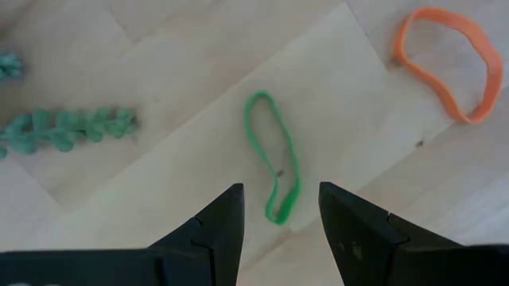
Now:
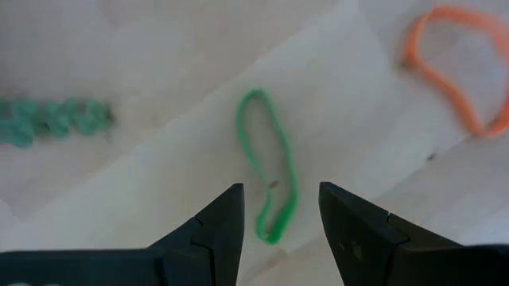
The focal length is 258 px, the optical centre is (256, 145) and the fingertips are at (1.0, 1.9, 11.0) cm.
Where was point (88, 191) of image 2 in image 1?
[120, 186]
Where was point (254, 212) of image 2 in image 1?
[263, 199]
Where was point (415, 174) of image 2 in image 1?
[405, 159]
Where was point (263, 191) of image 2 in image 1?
[271, 179]
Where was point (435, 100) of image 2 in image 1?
[421, 92]
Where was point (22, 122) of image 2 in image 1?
[65, 130]
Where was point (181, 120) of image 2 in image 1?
[196, 121]
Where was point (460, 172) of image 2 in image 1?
[447, 156]
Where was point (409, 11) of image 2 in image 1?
[396, 13]
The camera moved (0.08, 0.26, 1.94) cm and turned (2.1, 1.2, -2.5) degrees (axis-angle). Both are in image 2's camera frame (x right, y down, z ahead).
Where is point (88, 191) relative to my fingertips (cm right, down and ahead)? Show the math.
In image 1: (120, 186)
Lens distortion: small
Without the rotation = (120, 186) rotated by (-2.1, -1.2, 2.5) degrees = (110, 190)
Shift in x = 110 - 88 = 22 px
Pixels from centre = 110 - 256 = -146 px
Depth = (focal length × move right - pixels from centre × move ahead) / shift = (258 × 0.08 - (-146) × 1.94) / 22 = (20.64 - (-283.24)) / 22 = 303.88 / 22 = 13.8 cm
Right of the camera = (x - centre x) × depth / focal length = (88 - 256) × 13.8 / 258 = -9.0 cm
Down from the camera = (y - centre y) × depth / focal length = (191 - 145) × 13.8 / 258 = 2.5 cm
Offset = (right, down, depth) - fingertips = (-9.0, 2.5, 13.8) - (1.0, 1.9, 11.0) = (-10.0, 0.6, 2.8) cm
Between the fingers? no
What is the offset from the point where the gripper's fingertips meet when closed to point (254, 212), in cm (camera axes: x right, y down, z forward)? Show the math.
In image 1: (263, 199)
Lens distortion: small
Without the rotation = (263, 199) rotated by (-2.1, -1.2, 2.5) degrees = (255, 209)
Shift in y = 209 - 212 = -3 px, too small to triangulate
Estimated depth ≈ 14.0 cm
Right of the camera = (x - centre x) × depth / focal length = (254 - 256) × 14.0 / 258 = -0.1 cm
Down from the camera = (y - centre y) × depth / focal length = (212 - 145) × 14.0 / 258 = 3.6 cm
Offset = (right, down, depth) - fingertips = (-0.1, 3.6, 14.0) - (1.0, 1.9, 11.0) = (-1.1, 1.7, 3.0) cm
Between the fingers? no
